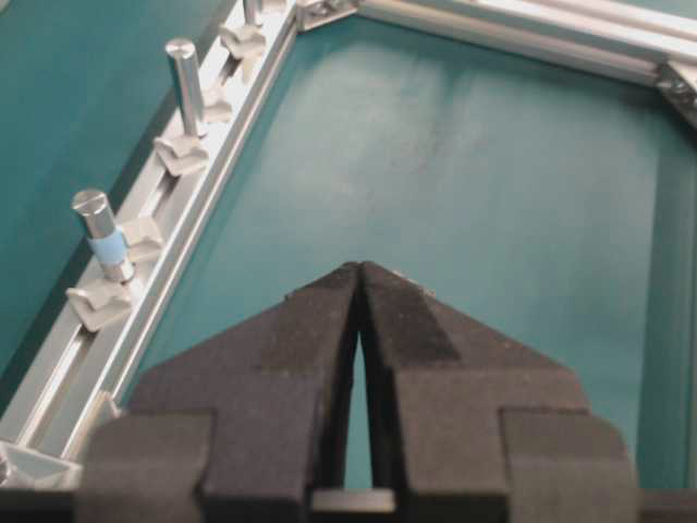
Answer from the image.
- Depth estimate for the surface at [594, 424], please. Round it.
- 3 inches
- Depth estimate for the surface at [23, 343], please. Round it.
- 12 inches
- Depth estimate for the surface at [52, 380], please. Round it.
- 11 inches
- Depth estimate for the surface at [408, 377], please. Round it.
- 3 inches
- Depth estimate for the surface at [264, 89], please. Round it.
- 15 inches
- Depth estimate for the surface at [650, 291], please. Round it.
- 13 inches
